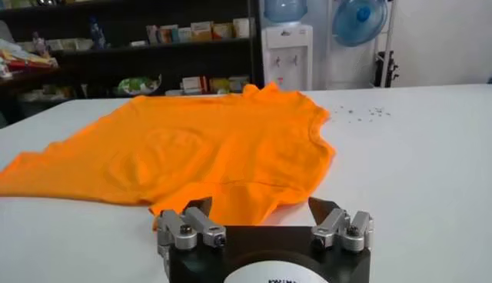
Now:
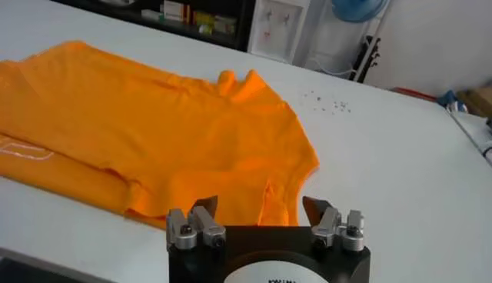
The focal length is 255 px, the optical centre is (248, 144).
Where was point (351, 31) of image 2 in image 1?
[361, 54]
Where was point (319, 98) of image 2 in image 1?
[351, 111]
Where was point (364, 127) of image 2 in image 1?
[411, 125]
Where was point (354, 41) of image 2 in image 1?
[367, 62]
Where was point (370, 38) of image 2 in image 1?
[383, 53]
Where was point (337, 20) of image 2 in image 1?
[343, 48]
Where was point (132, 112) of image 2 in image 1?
[167, 167]
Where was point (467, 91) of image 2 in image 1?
out of view
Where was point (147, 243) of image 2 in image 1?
out of view
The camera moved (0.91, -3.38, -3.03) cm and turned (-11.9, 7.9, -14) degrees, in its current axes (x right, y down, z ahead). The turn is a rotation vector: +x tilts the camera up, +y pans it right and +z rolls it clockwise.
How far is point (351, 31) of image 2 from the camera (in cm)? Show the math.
Same point in image 1: (361, 54)
Lens distortion: small
With the camera's turn undone = (361, 54) rotated by (11.9, -7.9, 14) degrees = (354, 25)
Disparity in y = 25 - 31 = -6 px, too small to triangulate
Depth: about 174.6 cm
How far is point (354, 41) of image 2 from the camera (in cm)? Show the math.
Same point in image 1: (367, 62)
Lens distortion: small
With the camera's turn undone = (367, 62) rotated by (11.9, -7.9, 14) degrees = (357, 35)
Disparity in y = 35 - 41 = -6 px, too small to triangulate
Depth: about 178.0 cm
